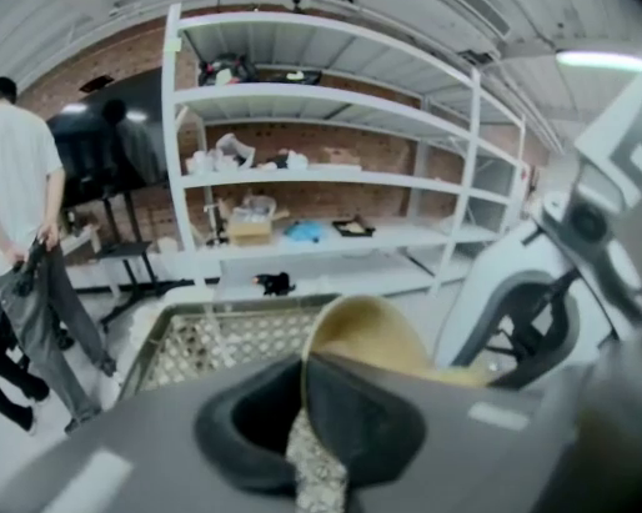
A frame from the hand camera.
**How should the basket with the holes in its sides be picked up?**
Grip it firmly by the rim and keep it level as you lift so nothing inside can spill.

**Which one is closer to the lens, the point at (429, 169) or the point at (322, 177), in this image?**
point at (322, 177)

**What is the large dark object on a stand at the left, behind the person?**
A large black screen.

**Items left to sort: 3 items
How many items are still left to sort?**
There are 3 items left to sort.

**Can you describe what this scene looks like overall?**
A gripper is in the foreground, close to a yellowish rounded object and a plastic basket with holes in it. Behind them is a tall white shelving unit holding assorted items, set against a brick wall. A person in a light T-shirt stands on the left, and white and black equipment is on the right.

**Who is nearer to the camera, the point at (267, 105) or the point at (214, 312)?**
point at (214, 312)

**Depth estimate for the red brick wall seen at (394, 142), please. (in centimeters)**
156.2

